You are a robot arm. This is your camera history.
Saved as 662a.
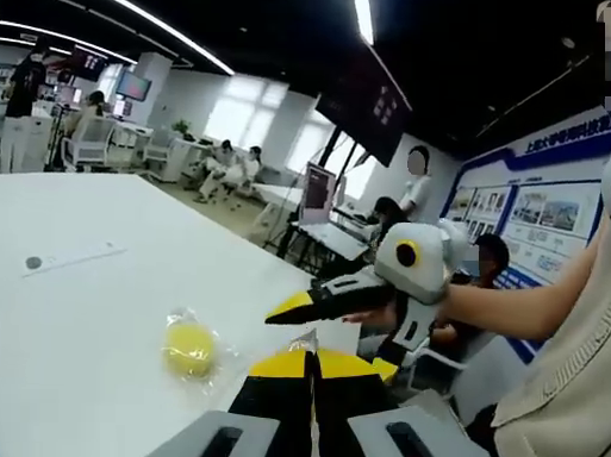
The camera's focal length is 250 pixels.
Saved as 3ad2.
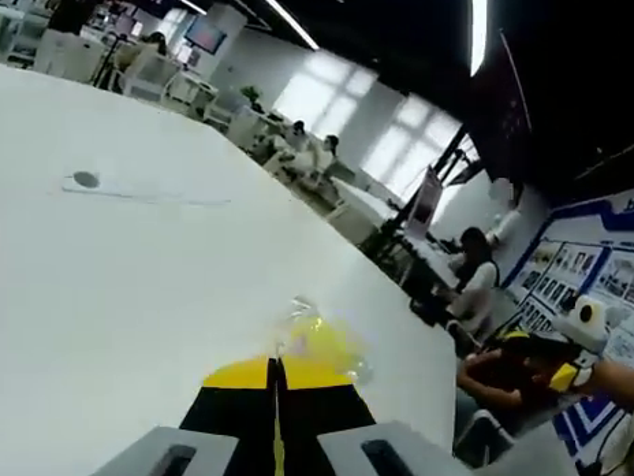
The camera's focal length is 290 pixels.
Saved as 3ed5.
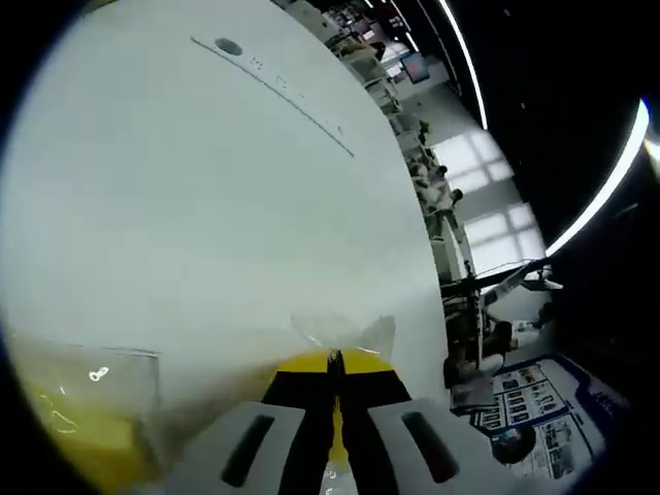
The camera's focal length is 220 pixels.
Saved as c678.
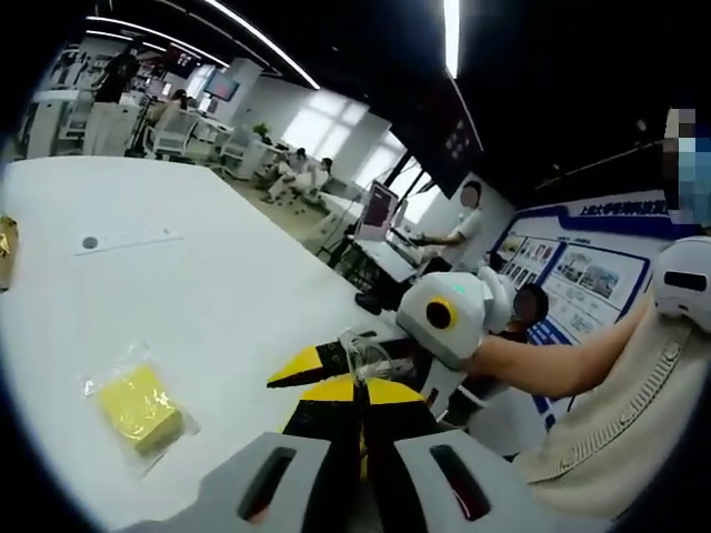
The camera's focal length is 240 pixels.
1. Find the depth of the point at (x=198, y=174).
0.802 m.
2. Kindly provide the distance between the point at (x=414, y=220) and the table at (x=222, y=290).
4.441 m.
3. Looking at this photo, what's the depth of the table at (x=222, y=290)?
0.420 m.
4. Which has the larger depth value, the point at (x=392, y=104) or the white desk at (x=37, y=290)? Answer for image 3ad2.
The point at (x=392, y=104).
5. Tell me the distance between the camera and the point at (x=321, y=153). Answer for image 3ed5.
0.245 m.
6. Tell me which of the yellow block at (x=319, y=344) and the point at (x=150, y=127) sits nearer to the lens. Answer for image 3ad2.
The yellow block at (x=319, y=344).
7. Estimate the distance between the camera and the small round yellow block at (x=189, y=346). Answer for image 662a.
0.303 m.
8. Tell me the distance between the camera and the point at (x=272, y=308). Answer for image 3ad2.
0.358 m.
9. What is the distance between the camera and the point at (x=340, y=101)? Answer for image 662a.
0.788 m.
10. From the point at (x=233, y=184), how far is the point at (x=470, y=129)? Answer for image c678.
3.553 m.
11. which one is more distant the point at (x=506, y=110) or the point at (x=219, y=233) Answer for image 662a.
The point at (x=506, y=110).
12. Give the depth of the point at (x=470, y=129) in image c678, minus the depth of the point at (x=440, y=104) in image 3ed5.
-3.672 m.
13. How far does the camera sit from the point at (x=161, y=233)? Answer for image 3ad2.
0.329 m.
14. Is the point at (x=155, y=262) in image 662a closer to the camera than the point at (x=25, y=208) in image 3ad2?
No.
